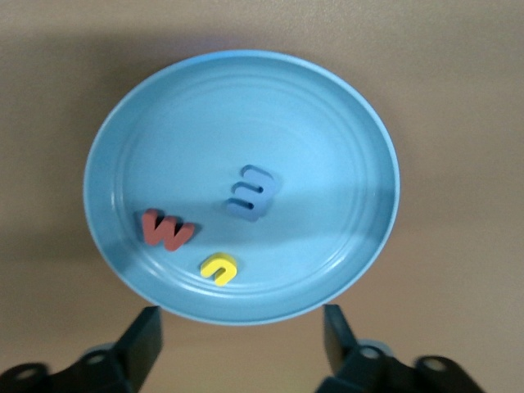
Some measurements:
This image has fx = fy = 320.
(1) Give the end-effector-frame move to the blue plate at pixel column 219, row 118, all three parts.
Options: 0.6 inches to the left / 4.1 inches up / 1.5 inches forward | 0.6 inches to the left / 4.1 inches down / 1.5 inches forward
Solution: 0.6 inches to the left / 4.1 inches up / 1.5 inches forward
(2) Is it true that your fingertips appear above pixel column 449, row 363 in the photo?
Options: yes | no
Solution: yes
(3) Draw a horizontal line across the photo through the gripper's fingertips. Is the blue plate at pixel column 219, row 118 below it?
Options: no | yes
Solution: no
